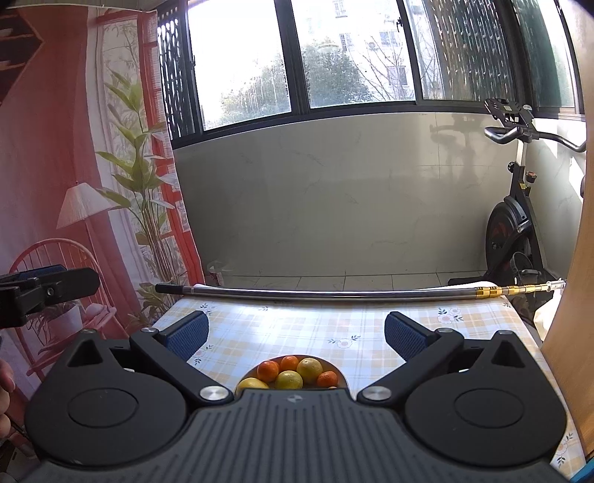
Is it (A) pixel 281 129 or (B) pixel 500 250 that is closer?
(B) pixel 500 250

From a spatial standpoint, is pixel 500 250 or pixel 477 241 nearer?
pixel 500 250

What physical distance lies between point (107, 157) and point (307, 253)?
3.929 feet

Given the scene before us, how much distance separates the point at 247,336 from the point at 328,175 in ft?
3.526

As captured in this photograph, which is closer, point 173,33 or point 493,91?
point 493,91

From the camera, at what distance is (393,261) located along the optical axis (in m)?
1.540

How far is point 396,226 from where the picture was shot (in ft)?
4.788

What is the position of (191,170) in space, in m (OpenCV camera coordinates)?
(-0.661, -0.476, 1.642)

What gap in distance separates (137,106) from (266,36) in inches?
39.01

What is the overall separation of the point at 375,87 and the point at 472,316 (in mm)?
1334

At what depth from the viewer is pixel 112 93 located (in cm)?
74.5

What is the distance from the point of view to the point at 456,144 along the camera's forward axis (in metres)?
1.201

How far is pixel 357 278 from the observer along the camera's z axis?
5.302 feet

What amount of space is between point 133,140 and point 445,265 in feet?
5.544

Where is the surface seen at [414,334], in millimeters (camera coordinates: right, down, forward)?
(47, 35, 98)

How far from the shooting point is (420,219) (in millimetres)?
1407

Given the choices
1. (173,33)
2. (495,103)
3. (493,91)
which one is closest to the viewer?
(495,103)

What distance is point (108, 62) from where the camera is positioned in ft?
2.260

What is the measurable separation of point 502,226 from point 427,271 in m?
0.564

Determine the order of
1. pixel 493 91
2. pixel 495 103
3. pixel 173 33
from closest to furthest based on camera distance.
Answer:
pixel 495 103
pixel 493 91
pixel 173 33

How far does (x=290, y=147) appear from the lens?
144.1 cm

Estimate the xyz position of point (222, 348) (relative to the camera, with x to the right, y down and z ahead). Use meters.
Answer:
(-0.157, 0.222, 0.557)

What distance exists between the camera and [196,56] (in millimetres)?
1486
